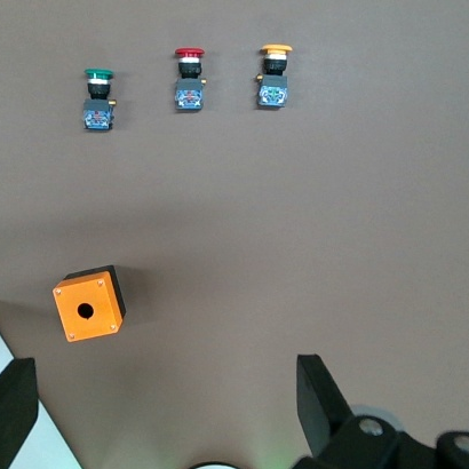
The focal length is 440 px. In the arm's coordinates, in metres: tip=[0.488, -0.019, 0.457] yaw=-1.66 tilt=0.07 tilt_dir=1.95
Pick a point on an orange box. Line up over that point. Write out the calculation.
Orange box: pixel (90, 304)
Spot straight below the gripper: (204, 197)
Offset right in the image ~ -0.149 m
Offset up in the image ~ -0.133 m
Image right, in the arm's axes = (cos(yaw), sin(yaw)) = (cos(-1.66), sin(-1.66)) = (-0.089, -0.996)
Image up, in the arm's axes = (-sin(yaw), cos(yaw)) = (0.996, -0.089)
Move = offset right * image right + offset up * image up = -0.149 * (-0.089, -0.996) + (-0.133) * (0.996, -0.089) = (-0.119, 0.160) m
Target = tip + move = (0.488, -0.019) + (-0.119, 0.160) = (0.369, 0.141) m
Length of the move = sqrt((-0.119)**2 + 0.160**2) = 0.199 m
Lined up before moving (within 0.02 m)? 0.199 >= 0.02, so no
